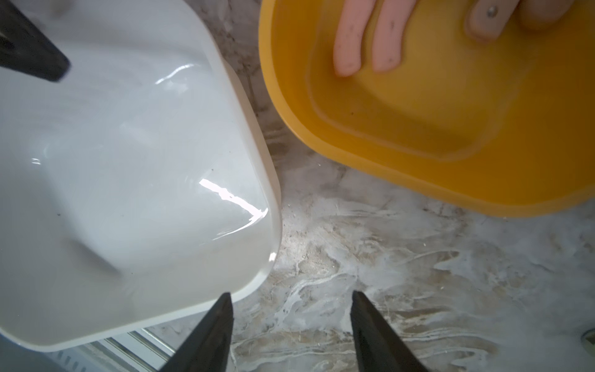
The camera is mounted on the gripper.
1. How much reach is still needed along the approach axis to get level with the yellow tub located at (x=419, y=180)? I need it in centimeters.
about 2.4 cm
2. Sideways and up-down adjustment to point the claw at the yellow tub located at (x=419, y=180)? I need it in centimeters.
right 5.7 cm, up 4.7 cm
